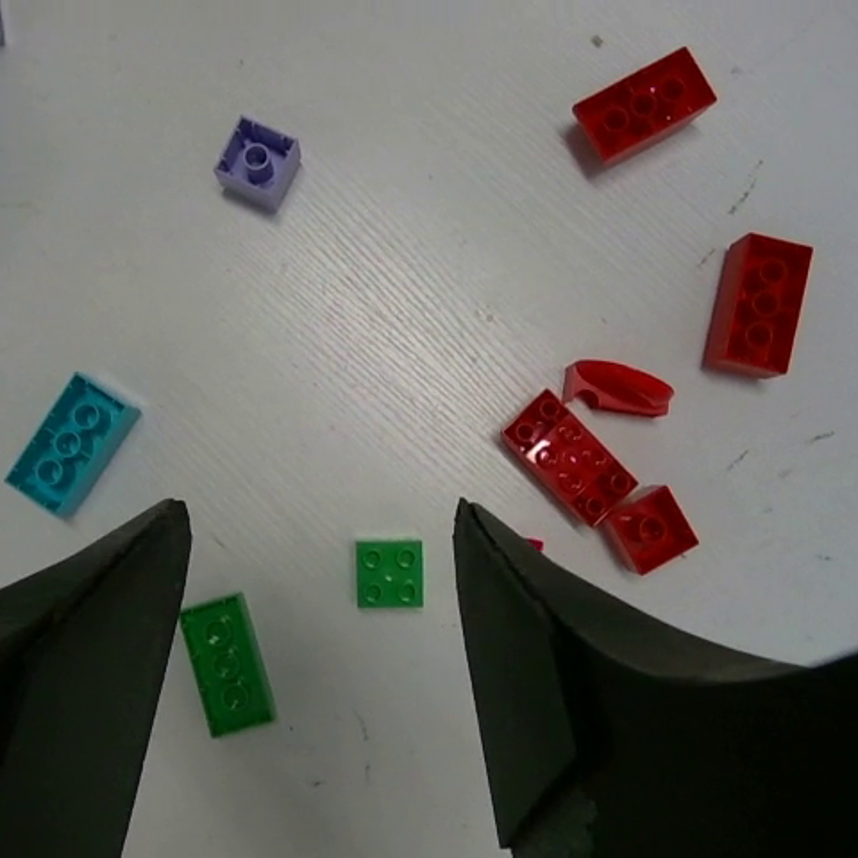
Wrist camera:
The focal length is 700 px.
- For alignment with the small green brick at <236, 698>, is a rightward move of the end effector required?
A. Yes
B. No
- B
- In this wrist-cam shot, is the small red lego at <765, 276> on the left or the right side of the fingers?
A. left
B. right
- B
- Estimate how much forward motion is left before the fingertips come level with the small red lego at <765, 276>.
A. 0.108 metres
B. 0.061 metres
C. 0.192 metres
- C
- how much further forward from the jaw tips to the small green brick at <236, 698>
A. 0.055 metres
B. 0.084 metres
C. 0.035 metres
- C
